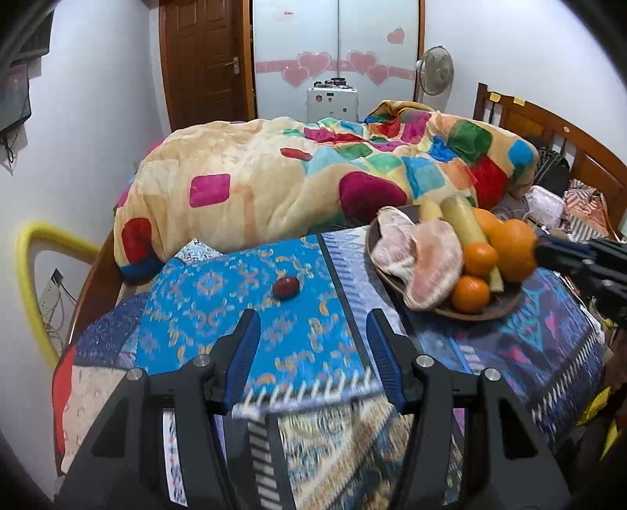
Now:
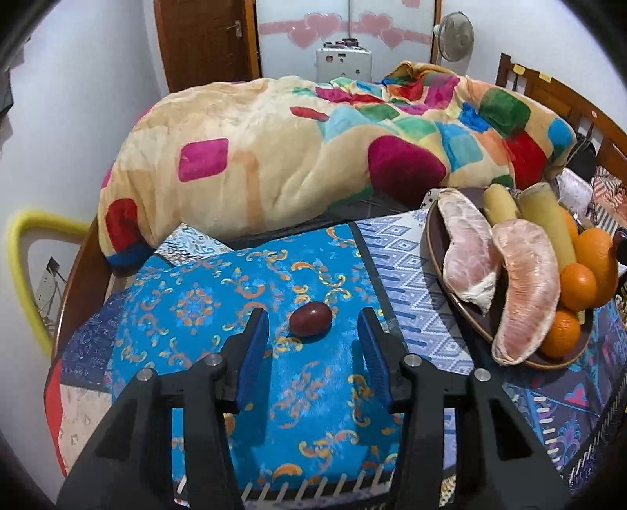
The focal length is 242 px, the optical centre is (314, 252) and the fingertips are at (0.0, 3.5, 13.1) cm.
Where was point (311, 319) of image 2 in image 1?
[286, 284]
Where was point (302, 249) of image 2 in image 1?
[283, 249]
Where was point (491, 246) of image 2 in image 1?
[410, 240]
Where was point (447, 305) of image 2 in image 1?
[379, 279]
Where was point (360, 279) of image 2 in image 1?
[320, 266]
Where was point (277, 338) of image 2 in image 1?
[264, 299]
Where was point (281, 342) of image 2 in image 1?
[267, 301]
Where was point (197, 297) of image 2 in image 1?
[212, 277]
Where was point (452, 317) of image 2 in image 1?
[382, 287]
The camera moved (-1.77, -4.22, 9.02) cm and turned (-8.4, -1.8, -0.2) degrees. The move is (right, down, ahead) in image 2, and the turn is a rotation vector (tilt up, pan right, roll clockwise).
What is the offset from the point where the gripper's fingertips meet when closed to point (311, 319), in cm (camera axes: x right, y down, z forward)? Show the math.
Same point in image 1: (286, 284)
Lens distortion: small
With the camera's turn undone = (286, 284) rotated by (8.4, 1.8, 0.2) degrees = (294, 248)
Disparity in y = 248 − 319 = -71 px
Pixels from centre = 248 − 252 = -4 px
Depth = (focal length × move down − pixels from centre × move ahead) / disparity = (242 × (-4.22) − (-4) × 9.02) / (-71) = (-1021.24 − (-36.08)) / (-71) = -985.16 / (-71) = 13.9 cm
Right of the camera = (x − centre x) × depth / focal length = (311 − 314) × 13.9 / 242 = -0.2 cm
Down from the camera = (y − centre y) × depth / focal length = (319 − 252) × 13.9 / 242 = 3.8 cm
From the fingertips = (right, down, depth) − fingertips = (-0.2, 3.8, 13.9) − (0.0, 3.5, 13.1) = (-0.2, 0.3, 0.8) cm
Between the fingers? maybe
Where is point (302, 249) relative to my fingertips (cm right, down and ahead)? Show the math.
Same point in image 1: (283, 249)
Lens distortion: small
With the camera's turn undone = (283, 249) rotated by (8.4, 1.8, 0.2) degrees = (290, 213)
Disparity in y = 213 − 249 = -36 px
Pixels from centre = 213 − 252 = -39 px
Depth = (focal length × move down − pixels from centre × move ahead) / disparity = (242 × (-4.22) − (-39) × 9.02) / (-36) = (-1021.24 − (-351.78)) / (-36) = -669.46 / (-36) = 18.6 cm
Right of the camera = (x − centre x) × depth / focal length = (302 − 314) × 18.6 / 242 = -0.9 cm
Down from the camera = (y − centre y) × depth / focal length = (249 − 252) × 18.6 / 242 = -0.2 cm
From the fingertips = (right, down, depth) − fingertips = (-0.9, -0.2, 18.6) − (0.0, 3.5, 13.1) = (-0.9, -3.7, 5.5) cm
Between the fingers? no
